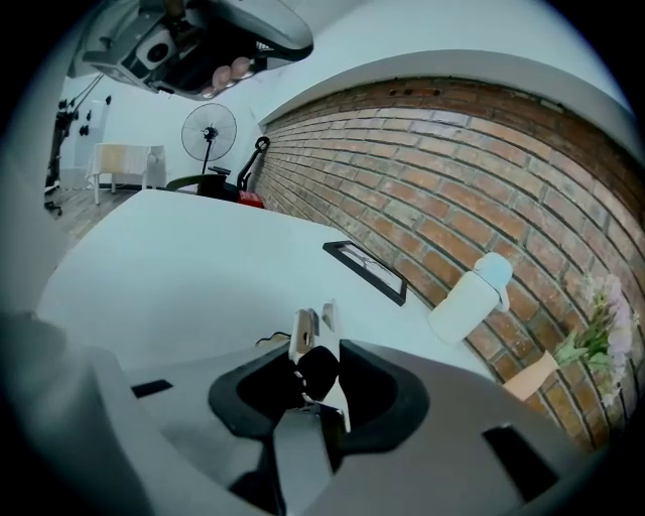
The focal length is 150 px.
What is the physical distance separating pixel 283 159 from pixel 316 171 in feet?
1.878

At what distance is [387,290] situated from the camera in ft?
0.900

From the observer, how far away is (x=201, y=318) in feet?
0.327

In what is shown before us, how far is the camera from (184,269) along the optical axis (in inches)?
4.98

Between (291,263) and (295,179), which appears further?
(295,179)

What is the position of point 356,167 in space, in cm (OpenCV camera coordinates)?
(13.0, -36.3, 52.4)

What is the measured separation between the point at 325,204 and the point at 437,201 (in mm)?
447

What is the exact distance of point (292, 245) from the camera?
0.926ft

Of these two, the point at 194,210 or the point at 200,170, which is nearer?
the point at 194,210

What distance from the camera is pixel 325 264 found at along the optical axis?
0.273 m

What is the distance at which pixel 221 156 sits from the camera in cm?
162.7

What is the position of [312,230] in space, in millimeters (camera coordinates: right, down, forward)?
(-27, -90, 421)

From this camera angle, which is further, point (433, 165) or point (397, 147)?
point (397, 147)

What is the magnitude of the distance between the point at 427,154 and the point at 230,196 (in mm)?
1981

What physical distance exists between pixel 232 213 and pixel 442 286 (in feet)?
1.655

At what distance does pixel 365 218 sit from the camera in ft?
1.608

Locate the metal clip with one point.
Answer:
(300,333)

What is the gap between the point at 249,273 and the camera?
0.170 m
